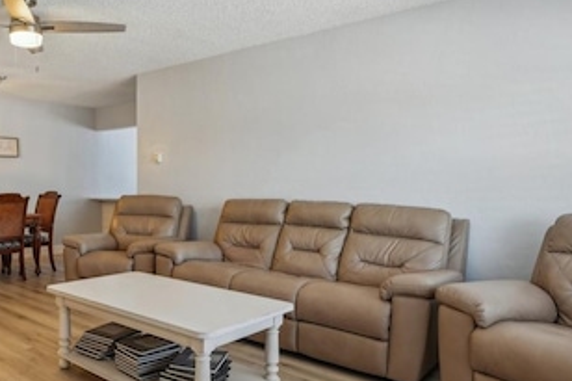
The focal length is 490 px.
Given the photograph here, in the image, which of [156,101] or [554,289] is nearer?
[554,289]

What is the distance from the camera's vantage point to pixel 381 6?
359 cm

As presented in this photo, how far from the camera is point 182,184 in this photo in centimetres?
499

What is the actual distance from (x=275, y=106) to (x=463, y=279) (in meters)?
2.00

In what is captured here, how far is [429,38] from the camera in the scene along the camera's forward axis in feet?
12.0

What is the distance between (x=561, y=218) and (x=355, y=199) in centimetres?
133

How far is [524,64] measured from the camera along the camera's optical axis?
3.37m

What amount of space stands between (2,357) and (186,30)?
272 cm

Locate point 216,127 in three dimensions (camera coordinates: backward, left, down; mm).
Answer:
(-4712, 710, -607)

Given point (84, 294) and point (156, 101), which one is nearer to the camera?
point (84, 294)

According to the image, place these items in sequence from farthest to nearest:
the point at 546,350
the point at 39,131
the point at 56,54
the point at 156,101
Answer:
the point at 39,131 → the point at 156,101 → the point at 56,54 → the point at 546,350

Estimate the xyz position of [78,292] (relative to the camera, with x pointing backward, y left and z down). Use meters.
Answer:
(-2.51, 1.15, 0.57)

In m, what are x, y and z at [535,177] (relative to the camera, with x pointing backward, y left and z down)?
(-3.35, -1.42, -0.07)

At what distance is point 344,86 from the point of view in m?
4.00

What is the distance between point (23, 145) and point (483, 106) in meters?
5.67

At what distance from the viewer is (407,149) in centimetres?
376

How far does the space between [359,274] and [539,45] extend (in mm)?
1722

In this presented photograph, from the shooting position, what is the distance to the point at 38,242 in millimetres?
5088

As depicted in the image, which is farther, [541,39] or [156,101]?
[156,101]

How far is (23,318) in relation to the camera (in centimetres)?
346

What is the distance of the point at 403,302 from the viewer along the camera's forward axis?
2.81 meters

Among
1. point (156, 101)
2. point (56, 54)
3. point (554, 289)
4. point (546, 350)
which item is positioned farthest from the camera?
point (156, 101)

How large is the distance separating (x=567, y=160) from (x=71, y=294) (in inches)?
115
